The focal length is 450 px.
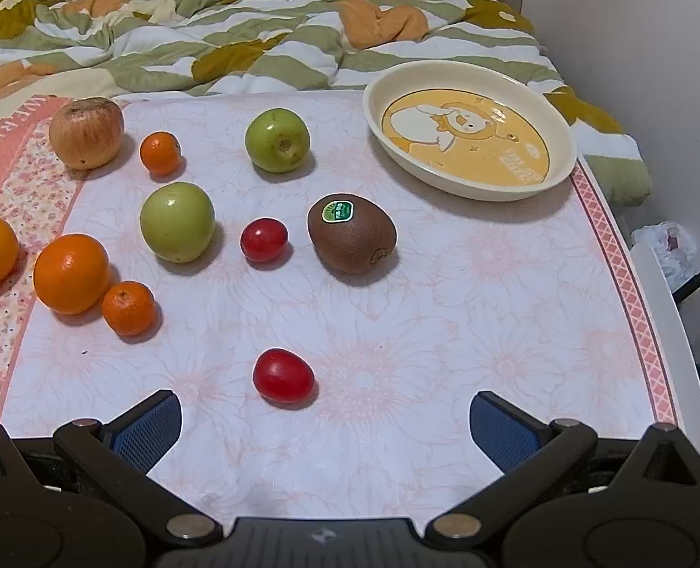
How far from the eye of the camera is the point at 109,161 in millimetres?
372

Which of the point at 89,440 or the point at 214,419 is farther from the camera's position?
the point at 214,419

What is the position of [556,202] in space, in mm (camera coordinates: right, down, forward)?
(184, -72, 369)

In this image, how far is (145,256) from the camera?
1.028 feet

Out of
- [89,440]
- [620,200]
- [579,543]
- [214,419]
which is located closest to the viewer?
[579,543]

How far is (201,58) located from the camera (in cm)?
78.0

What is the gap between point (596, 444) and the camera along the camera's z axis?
0.08 meters

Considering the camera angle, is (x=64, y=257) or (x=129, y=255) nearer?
(x=64, y=257)

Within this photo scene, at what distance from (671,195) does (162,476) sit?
3.129 ft

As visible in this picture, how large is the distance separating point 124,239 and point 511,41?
0.96 meters

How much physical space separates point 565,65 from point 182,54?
3.215 ft

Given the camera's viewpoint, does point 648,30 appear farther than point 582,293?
Yes

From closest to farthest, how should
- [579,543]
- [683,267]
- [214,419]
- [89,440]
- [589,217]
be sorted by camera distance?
[579,543]
[89,440]
[214,419]
[589,217]
[683,267]

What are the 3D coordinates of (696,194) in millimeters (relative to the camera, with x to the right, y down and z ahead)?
(656, -168, 659)

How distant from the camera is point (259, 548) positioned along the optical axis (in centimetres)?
5.1

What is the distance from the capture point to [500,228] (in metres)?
0.35

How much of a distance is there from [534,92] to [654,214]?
0.59 m

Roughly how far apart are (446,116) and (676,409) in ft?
1.08

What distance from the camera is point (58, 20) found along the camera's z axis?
2.670 ft

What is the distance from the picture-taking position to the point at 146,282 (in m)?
0.30

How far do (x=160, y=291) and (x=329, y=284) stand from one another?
11.9 centimetres

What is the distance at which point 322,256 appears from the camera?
0.30 meters

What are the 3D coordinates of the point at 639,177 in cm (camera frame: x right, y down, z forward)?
(43.6, -15.9, 56.9)
